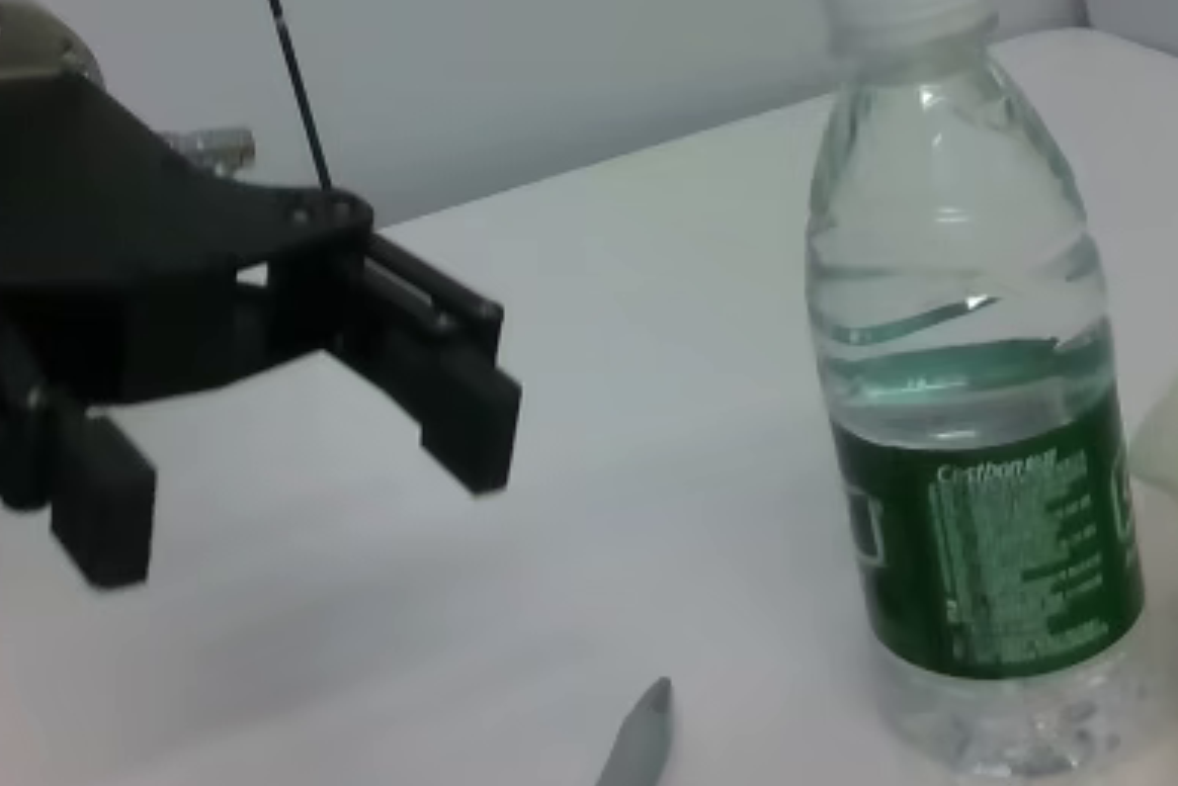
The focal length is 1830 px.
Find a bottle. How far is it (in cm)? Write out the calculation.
Position in the image: (960, 329)
Edge pixels: (819, 375), (1107, 327)
Apparent size = sqrt((1107 - 819)**2 + (375 - 327)**2) = 292 px
Actual size ~ 5.7 cm
Depth = focal length * actual size / apparent size = 1830 * 5.7 / 292 = 35.7 cm
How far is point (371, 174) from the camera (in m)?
0.822
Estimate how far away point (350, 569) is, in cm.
52.6
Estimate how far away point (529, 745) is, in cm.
43.3
